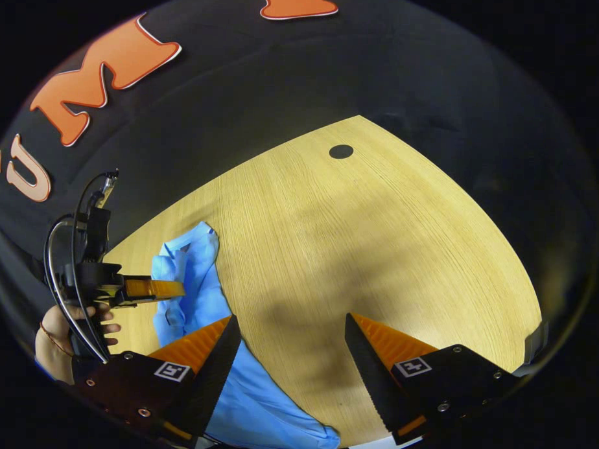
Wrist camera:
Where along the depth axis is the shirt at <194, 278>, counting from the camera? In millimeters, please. 357 mm.
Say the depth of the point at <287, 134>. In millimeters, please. 503 mm.
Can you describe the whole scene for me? A wrist or gripper camera looks down at a light wooden table with a piece of blue cloth lying on its left side. Two gripper jaws with orange inner faces show at the bottom, and another gripper with a person's hand beside it reaches in from the left. A dark backdrop with large orange letters stands behind the table.
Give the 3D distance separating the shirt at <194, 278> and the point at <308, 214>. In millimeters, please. 262 mm.
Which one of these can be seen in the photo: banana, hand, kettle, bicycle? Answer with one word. Hand
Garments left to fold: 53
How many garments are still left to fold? There are 53 garments left to fold.
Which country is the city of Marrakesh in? Morocco
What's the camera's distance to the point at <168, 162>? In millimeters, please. 425 mm.
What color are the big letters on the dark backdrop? The big letters are orange with pale edges.
